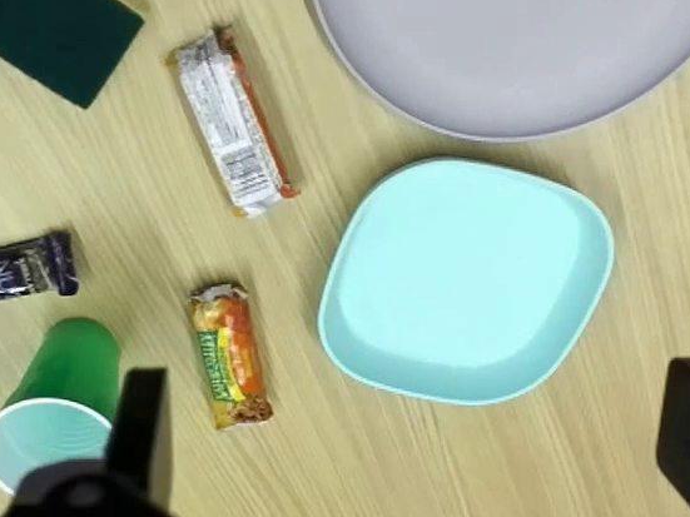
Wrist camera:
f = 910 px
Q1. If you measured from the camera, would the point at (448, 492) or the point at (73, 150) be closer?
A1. the point at (73, 150)

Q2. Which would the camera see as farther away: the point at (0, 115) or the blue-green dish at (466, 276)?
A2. the blue-green dish at (466, 276)

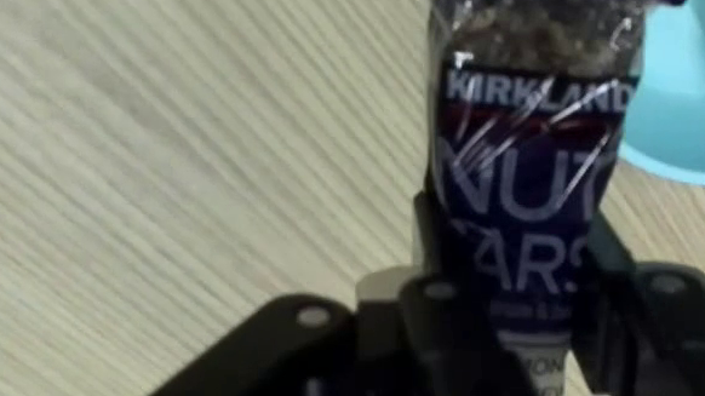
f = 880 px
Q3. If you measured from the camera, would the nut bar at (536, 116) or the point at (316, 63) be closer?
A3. the nut bar at (536, 116)

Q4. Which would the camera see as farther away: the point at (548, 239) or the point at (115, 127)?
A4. the point at (115, 127)

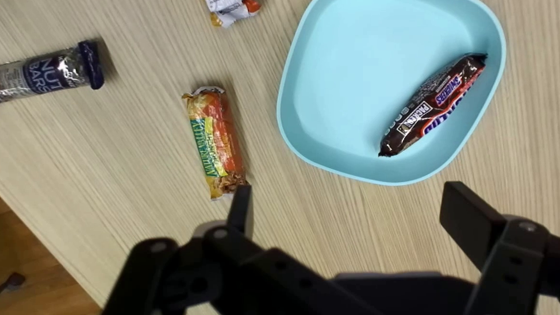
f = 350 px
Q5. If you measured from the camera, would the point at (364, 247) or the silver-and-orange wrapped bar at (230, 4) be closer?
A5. the silver-and-orange wrapped bar at (230, 4)

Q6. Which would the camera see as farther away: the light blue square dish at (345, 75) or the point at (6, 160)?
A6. the point at (6, 160)

